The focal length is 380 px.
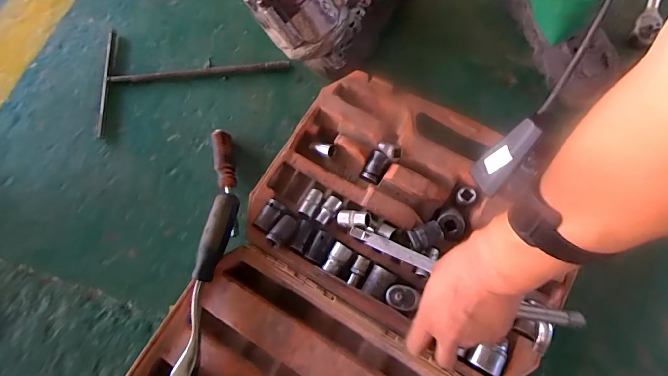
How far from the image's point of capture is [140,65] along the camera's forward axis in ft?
2.019

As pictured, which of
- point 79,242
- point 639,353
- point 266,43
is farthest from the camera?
point 266,43

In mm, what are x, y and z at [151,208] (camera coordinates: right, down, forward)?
(-262, 30, 549)

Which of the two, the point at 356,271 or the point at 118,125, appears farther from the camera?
the point at 118,125

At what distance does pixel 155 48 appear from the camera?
24.58 inches

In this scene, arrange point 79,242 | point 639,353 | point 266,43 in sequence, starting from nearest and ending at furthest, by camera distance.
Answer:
point 639,353, point 79,242, point 266,43

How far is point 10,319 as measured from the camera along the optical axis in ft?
1.663

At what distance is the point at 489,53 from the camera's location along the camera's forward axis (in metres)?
0.605

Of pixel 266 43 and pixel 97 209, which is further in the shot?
pixel 266 43

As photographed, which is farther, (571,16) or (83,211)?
(83,211)

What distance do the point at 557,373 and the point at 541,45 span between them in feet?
1.486

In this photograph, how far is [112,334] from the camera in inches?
19.60

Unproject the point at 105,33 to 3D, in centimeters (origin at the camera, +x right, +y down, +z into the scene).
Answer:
(-38.0, -25.8, 63.4)

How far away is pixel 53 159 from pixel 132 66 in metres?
0.186

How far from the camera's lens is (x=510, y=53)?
60.3 cm

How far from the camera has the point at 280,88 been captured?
59.7cm

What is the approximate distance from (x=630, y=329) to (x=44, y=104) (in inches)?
34.62

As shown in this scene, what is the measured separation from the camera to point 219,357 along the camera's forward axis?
0.452 metres

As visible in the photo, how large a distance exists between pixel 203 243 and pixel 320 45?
278 millimetres

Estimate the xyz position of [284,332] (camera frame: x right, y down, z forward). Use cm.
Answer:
(-5.9, 17.3, 45.7)

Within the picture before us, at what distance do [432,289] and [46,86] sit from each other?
657 mm

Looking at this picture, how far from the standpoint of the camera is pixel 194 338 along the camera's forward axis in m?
0.435

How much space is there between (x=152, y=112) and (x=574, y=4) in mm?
590
